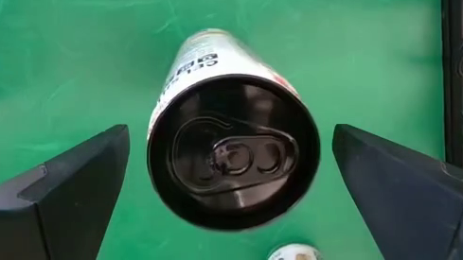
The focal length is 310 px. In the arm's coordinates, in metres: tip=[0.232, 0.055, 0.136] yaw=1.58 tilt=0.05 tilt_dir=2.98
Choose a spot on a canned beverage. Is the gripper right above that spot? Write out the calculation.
Canned beverage: pixel (235, 145)
Where the gripper would land: (240, 142)
Error right in the picture ≈ -0.003 m
Error up in the picture ≈ 0.007 m
Picture right, in the arm's axes = (cos(yaw), sin(yaw)) = (cos(1.58), sin(1.58)) = (-0.009, 1.000)
Picture up, in the arm's axes = (-sin(yaw), cos(yaw)) = (-1.000, -0.009)
Move = error right × picture right + error up × picture up = -0.003 × (-0.009, 1.000) + 0.007 × (-1.000, -0.009) = (-0.007, -0.003) m
Goal = tip + move = (0.232, 0.055) + (-0.007, -0.003) = (0.225, 0.052) m
Length of the move = √((-0.007)² + (-0.003)²) = 0.008 m
Lined up (within 0.02 m)? 0.008 < 0.02, so yes
